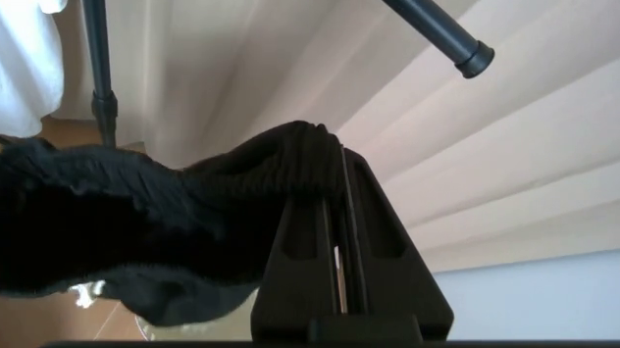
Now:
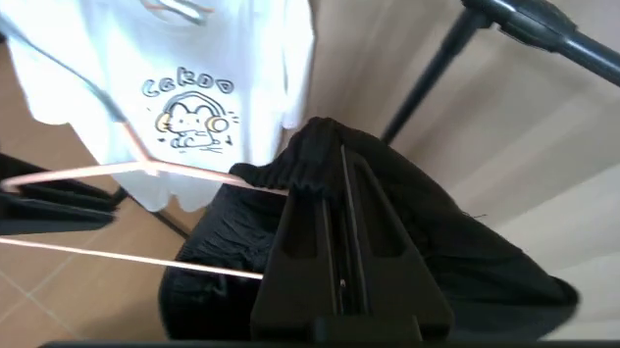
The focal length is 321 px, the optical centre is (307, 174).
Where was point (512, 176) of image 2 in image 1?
[321, 85]
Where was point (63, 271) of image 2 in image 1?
out of view
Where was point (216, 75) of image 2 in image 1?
out of view
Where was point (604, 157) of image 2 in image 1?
[389, 57]
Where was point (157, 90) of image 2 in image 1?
out of view
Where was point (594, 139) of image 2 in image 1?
[379, 36]
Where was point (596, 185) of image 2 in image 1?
[388, 89]
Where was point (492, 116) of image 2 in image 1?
[288, 9]
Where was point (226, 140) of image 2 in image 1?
out of view
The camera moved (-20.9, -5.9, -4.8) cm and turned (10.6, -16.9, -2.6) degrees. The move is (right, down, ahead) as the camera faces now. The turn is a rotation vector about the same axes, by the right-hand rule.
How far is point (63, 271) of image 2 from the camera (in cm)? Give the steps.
In image 1: out of view, so can't triangulate
Estimated depth ≈ 111.0 cm
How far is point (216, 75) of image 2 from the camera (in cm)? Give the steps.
In image 1: out of view, so can't triangulate
Estimated depth ≈ 60.9 cm
